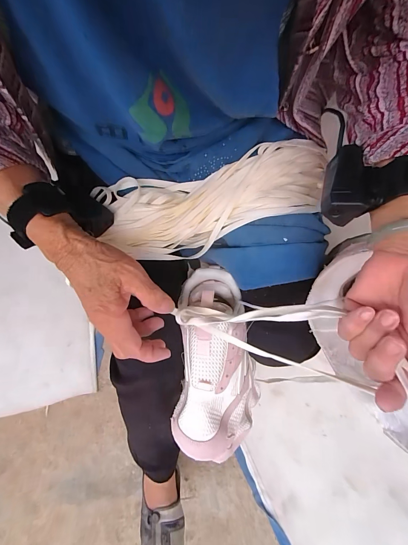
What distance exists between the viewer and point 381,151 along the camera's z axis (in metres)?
0.237

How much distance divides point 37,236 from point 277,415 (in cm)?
70.0

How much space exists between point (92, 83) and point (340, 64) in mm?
244

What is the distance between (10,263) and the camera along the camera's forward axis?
742 mm

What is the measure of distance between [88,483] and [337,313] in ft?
2.575

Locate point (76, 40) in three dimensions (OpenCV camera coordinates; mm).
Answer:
(-84, -153, 183)

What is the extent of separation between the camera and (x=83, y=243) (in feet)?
0.819

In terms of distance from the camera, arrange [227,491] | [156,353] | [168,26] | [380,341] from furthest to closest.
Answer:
[227,491], [156,353], [380,341], [168,26]

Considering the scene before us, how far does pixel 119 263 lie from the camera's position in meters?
0.252

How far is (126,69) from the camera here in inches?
7.82

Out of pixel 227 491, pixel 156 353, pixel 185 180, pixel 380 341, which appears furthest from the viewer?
pixel 227 491

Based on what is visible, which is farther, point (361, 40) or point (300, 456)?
point (300, 456)

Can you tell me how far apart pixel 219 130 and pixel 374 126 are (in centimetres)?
15.0

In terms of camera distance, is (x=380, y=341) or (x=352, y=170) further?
(x=352, y=170)

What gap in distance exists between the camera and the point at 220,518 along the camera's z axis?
2.247 ft

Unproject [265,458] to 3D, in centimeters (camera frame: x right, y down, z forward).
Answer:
(15.6, 46.7, 69.5)

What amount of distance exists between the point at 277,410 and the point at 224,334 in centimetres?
53.0

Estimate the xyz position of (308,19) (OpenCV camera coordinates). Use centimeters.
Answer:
(8.4, -20.3, 22.3)

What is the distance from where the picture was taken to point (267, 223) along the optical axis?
34.2 centimetres

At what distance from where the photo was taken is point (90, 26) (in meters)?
0.174

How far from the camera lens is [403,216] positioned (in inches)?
8.73

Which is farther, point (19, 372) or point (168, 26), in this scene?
point (19, 372)

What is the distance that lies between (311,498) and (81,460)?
58.4cm
